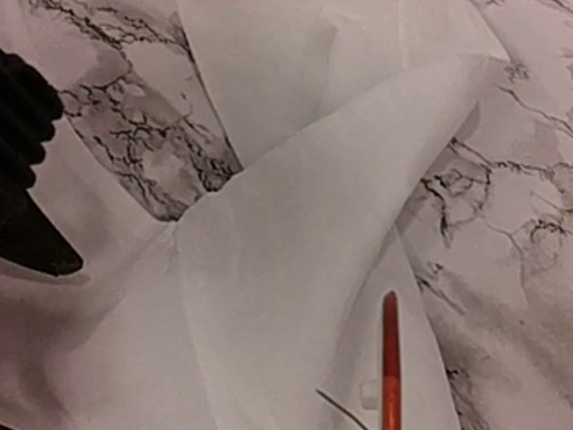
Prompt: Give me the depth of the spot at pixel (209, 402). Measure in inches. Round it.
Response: It's 7 inches away.

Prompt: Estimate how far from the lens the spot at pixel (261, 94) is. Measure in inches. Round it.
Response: The depth is 10 inches.

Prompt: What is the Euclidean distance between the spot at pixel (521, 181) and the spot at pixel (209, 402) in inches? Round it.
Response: ~7 inches

